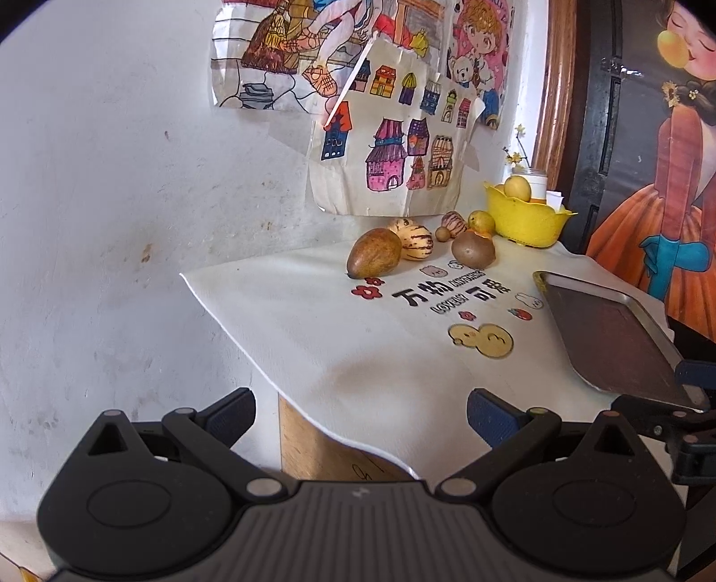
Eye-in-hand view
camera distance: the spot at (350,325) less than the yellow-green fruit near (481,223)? yes
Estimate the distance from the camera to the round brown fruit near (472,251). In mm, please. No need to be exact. 438 mm
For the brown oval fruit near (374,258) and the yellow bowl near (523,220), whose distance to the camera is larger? the yellow bowl
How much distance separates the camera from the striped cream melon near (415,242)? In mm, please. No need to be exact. 420 mm
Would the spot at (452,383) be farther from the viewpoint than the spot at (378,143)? no
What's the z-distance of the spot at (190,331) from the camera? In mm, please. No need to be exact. 360 mm
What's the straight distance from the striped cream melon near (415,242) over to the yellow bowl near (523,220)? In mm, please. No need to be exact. 311 mm
